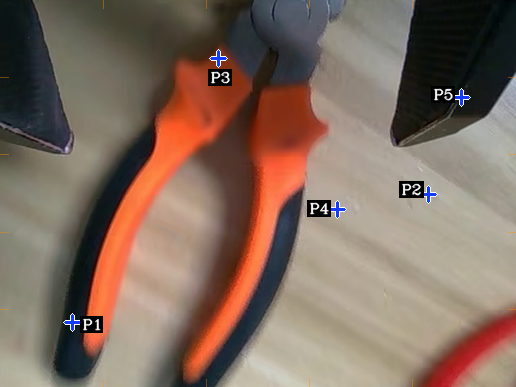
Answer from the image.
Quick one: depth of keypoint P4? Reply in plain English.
Around 141 millimeters.
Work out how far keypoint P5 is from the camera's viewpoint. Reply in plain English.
Looks like 69 millimeters.
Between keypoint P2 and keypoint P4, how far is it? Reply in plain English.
28 millimeters
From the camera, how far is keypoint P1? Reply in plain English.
I'd say 130 millimeters.
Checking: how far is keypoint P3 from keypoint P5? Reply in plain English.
Roughly 64 millimeters in a straight line.
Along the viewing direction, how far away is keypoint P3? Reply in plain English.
116 millimeters.
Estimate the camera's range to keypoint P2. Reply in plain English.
Estimated at 141 millimeters.
